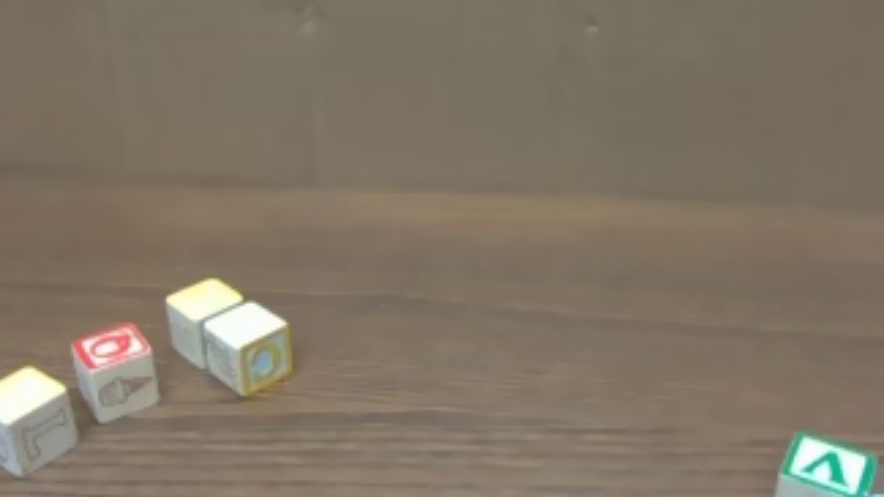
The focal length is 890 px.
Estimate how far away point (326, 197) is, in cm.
63.0
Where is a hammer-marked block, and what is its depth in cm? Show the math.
Position in the image: (25, 427)
Edges: (4, 381), (48, 463)
Span in pixels = √((48 - 4)² + (463 - 381)²) = 93 px
Physical span ≈ 4.0 cm
Depth = focal length × physical span / span in pixels = 890 × 4.0 / 93 = 38.3 cm
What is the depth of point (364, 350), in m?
0.455
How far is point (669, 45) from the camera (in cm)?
57.6
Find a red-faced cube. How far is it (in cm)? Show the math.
Position in the image: (110, 356)
Edges: (102, 330), (130, 413)
Span in pixels = √((130 - 102)² + (413 - 330)²) = 88 px
Physical span ≈ 4.1 cm
Depth = focal length × physical span / span in pixels = 890 × 4.1 / 88 = 41.5 cm
